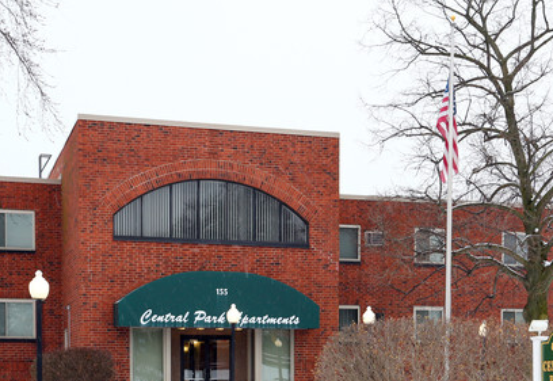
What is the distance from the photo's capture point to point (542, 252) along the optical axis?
26165 millimetres

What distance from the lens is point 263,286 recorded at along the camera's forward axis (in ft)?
85.9

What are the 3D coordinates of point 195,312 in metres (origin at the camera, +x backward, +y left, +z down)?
(-25.47, 2.09, 3.16)

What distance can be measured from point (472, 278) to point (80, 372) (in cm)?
1384

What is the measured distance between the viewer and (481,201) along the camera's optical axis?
2743 centimetres

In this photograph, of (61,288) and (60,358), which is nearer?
(60,358)

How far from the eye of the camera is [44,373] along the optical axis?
23841 mm

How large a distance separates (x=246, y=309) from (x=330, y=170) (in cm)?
467

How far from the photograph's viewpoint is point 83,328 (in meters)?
25.0

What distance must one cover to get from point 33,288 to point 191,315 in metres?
9.65

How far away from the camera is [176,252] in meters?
26.0

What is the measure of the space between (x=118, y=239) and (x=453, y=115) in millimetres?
9828

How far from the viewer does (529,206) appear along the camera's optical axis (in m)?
26.7

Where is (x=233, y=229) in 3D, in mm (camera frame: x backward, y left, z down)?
(-26683, 1155, 1065)

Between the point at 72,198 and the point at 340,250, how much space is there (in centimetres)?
858

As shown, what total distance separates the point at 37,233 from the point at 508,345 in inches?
642

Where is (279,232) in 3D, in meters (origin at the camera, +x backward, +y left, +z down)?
(-27.03, -0.09, 1.15)

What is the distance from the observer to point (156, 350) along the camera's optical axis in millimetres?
26062

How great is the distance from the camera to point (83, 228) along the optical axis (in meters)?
25.2

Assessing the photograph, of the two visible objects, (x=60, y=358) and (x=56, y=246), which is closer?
(x=60, y=358)
